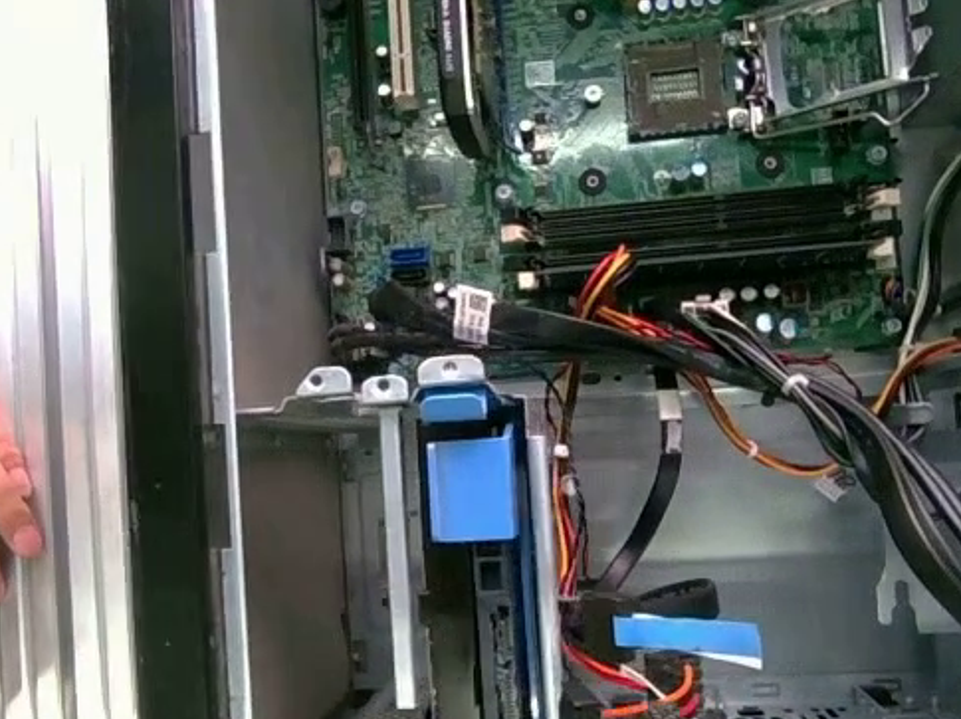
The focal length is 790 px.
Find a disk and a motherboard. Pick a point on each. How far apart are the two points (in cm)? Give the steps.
Disk: at (476, 541), depth ≈ 20.5 cm
Motherboard: at (648, 127), depth ≈ 33.6 cm
Difference in the image plane ≈ 17.5 cm
Depth difference = 33.6 − 20.5 = 13.1 cm
Straight-line distance = √(difference in the image plane² + depth difference²) = √(17.5² + 13.1²) = 21.9 cm
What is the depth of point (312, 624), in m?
0.304
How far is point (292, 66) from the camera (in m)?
0.327
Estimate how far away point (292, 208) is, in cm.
31.4
